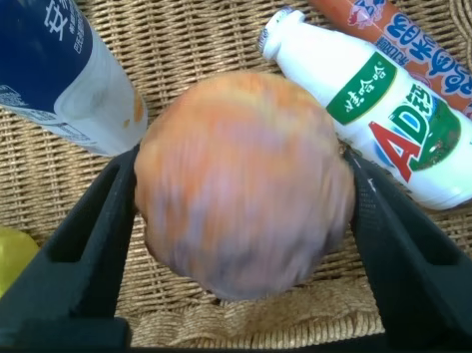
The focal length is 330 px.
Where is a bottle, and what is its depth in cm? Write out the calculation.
Location: (398, 124)
Endpoints: (348, 142), (404, 70)
Span in the image = √((404 - 348)² + (142 - 70)²) = 91 px
Real span ≈ 4.8 cm
Depth = focal length × real span / span in the image = 330 × 4.8 / 91 = 17.4 cm
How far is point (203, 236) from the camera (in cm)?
8.7
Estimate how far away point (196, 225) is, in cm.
8.7
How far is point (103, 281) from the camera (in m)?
0.08
